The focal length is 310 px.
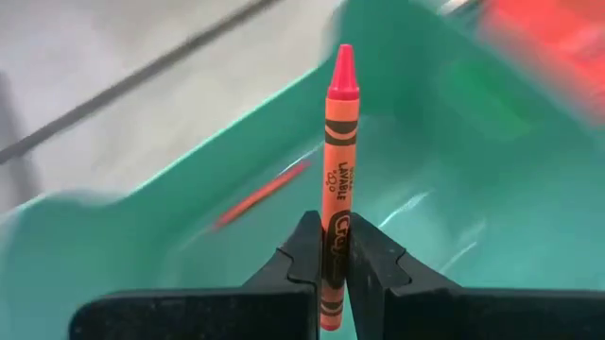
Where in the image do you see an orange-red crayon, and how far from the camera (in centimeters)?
[337,161], 8.2 centimeters

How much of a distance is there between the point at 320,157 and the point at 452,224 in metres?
0.12

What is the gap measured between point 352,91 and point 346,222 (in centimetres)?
3.7

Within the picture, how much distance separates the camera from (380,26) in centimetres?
19.0

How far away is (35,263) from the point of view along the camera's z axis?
0.15m

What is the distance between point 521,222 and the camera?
23.4 cm

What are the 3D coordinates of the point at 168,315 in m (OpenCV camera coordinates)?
(-0.016, 0.017, 0.036)

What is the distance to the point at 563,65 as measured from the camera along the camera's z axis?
0.24 metres

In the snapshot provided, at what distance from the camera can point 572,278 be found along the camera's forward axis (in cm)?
21.7

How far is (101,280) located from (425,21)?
251 mm

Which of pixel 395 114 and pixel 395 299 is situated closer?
pixel 395 299

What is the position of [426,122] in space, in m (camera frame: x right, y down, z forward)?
(0.092, -0.038, 0.232)

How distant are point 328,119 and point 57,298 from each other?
17.7 cm

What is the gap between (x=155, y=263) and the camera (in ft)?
0.77

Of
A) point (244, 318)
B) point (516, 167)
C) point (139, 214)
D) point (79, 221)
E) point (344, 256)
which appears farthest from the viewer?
point (516, 167)

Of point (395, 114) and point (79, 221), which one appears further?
point (395, 114)

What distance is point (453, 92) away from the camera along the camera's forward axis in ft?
0.65

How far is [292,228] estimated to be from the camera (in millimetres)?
248
